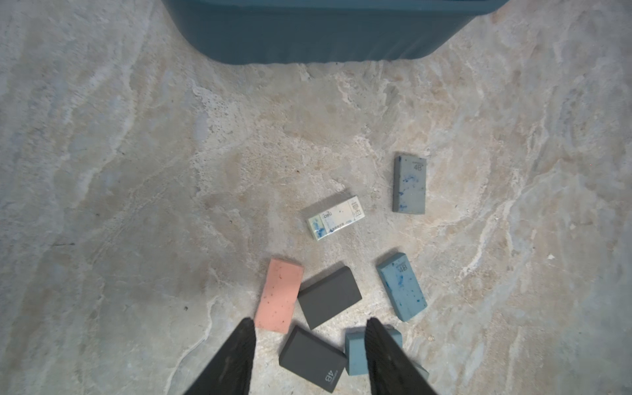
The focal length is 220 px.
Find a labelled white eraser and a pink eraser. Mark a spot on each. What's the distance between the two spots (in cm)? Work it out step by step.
Labelled white eraser: pixel (345, 213), depth ~ 16.6 cm
Pink eraser: pixel (273, 317), depth ~ 15.4 cm
Difference across the image ~ 8.5 cm
Depth difference = 16.6 - 15.4 = 1.2 cm
Distance = sqrt(difference across the image**2 + depth difference**2) = sqrt(8.5**2 + 1.2**2) = 8.6 cm
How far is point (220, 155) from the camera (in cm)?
16.1
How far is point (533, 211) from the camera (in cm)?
22.1
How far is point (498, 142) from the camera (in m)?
0.216
